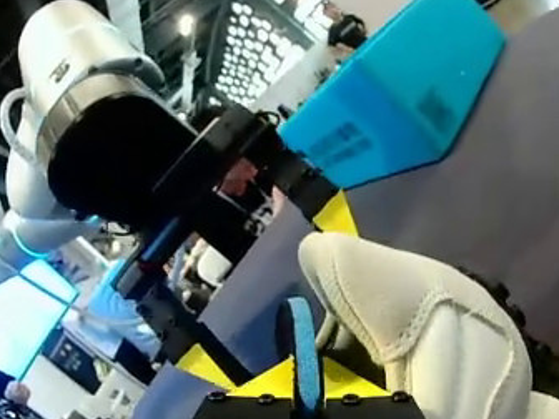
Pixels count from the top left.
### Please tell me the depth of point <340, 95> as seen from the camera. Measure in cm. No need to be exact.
Approx. 38 cm

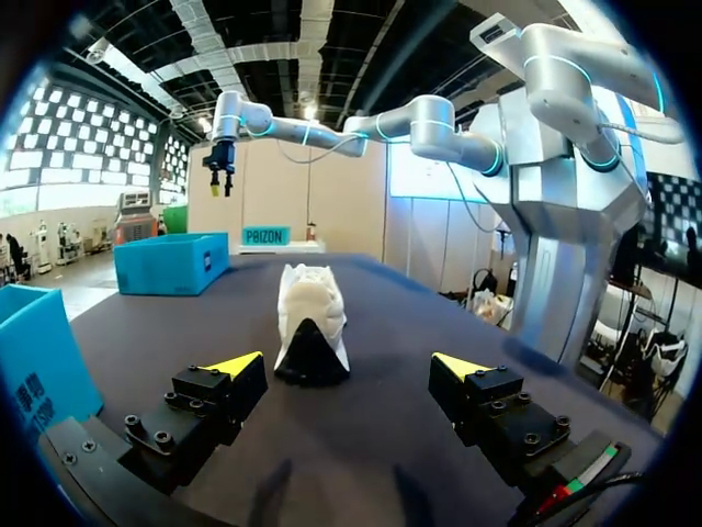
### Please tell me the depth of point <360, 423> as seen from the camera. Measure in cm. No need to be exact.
Approx. 19 cm

